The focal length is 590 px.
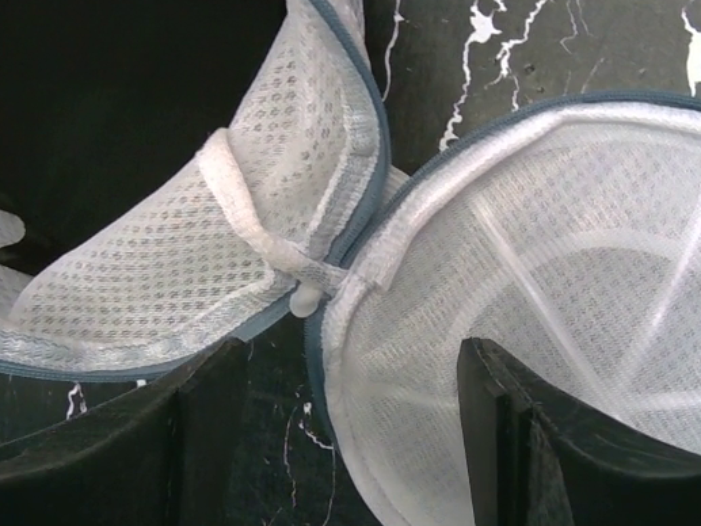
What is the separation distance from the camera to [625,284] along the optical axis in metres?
0.148

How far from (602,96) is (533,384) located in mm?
89

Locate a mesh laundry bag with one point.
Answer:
(147, 262)

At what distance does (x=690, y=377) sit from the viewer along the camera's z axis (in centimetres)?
14.7

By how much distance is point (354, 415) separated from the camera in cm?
16.8

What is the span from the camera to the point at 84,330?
6.57 inches

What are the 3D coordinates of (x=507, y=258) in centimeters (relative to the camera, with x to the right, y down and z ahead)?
(4.2, -0.1, 15.3)

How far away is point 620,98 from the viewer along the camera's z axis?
150mm

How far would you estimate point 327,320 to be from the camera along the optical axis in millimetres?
162

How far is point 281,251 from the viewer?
15.1cm

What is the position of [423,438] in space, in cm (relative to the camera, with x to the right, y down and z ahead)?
(2.1, 5.1, 16.8)

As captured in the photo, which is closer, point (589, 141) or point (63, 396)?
point (589, 141)

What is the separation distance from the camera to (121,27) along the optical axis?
19.8 centimetres

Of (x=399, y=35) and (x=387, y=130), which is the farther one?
(x=399, y=35)

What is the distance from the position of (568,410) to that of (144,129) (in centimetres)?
16.3

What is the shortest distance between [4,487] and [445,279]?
0.400 ft

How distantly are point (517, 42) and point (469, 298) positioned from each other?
86 mm

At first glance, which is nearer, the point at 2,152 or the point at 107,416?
the point at 107,416
